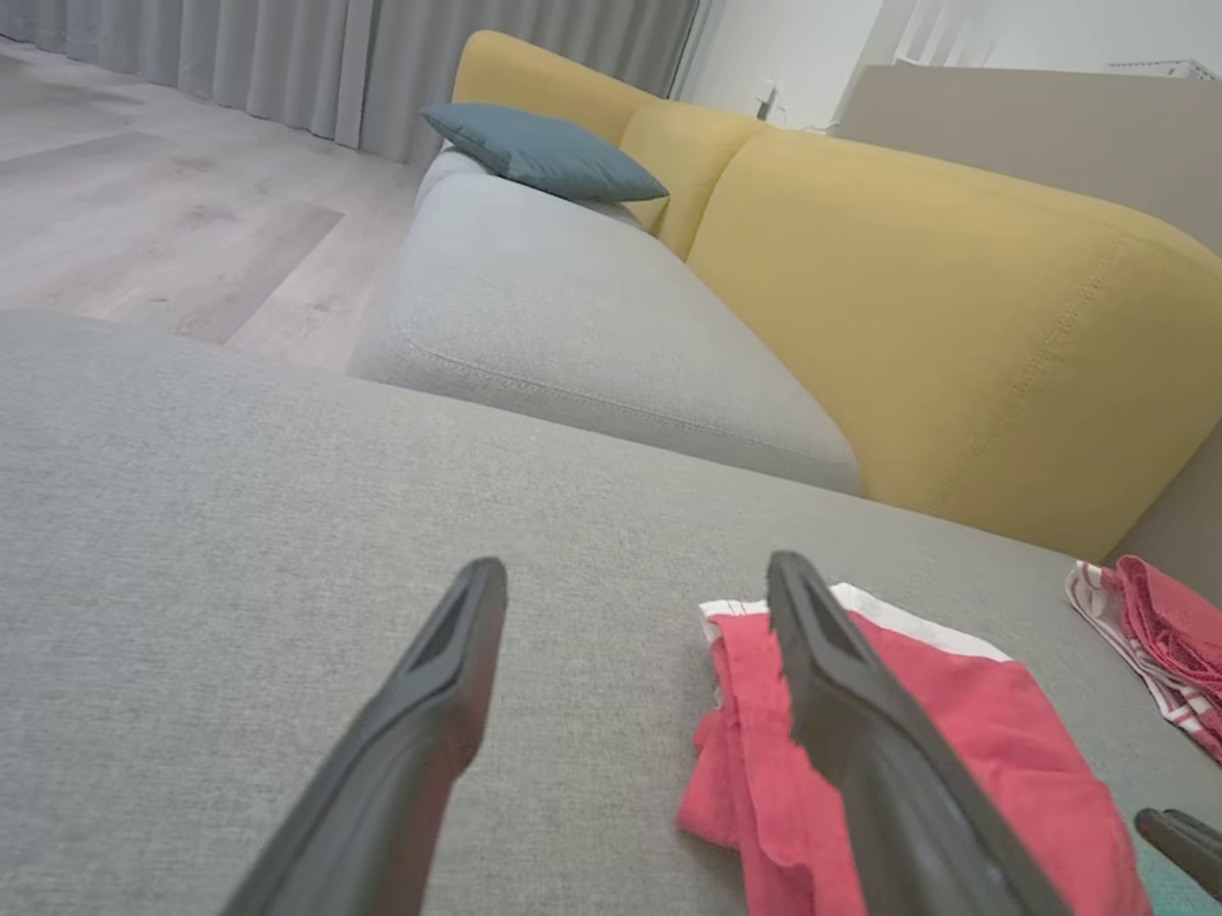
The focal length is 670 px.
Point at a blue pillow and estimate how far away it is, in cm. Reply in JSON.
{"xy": [532, 147], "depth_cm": 152.9}
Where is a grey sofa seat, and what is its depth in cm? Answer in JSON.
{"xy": [544, 317], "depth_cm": 68.8}
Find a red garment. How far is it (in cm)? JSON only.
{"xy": [761, 806], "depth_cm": 18.8}
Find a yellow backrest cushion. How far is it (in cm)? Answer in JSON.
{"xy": [1009, 328], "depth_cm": 67.3}
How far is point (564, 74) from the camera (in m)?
2.478
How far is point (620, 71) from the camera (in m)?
3.274
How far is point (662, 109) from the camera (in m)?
2.220
